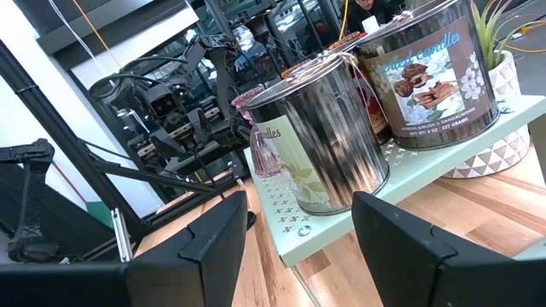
Is the spot at column 444, row 30 at less than 0.08 metres from the camera? -> nope
Compute the depth of the spot at column 30, row 32 in camera coordinates. In m, please. Just the number. -> 3.21
how much further is the spot at column 153, row 205 than the spot at column 60, row 84 from the cam
In m, please. Just the number. -> 0.58
farther from camera: the spot at column 216, row 245 or the spot at column 67, row 74? -> spot at column 67, row 74
Depth reading at the spot at column 534, row 218? In m, please. Just the number. -> 0.27
How far is the spot at column 30, row 32 away from the spot at column 67, row 74? In m, please. Just the number. -> 0.56
What's the as-the-crow-flies distance from the spot at column 534, row 218 to the spot at column 216, row 245? In m, please. Just the number. -> 0.34
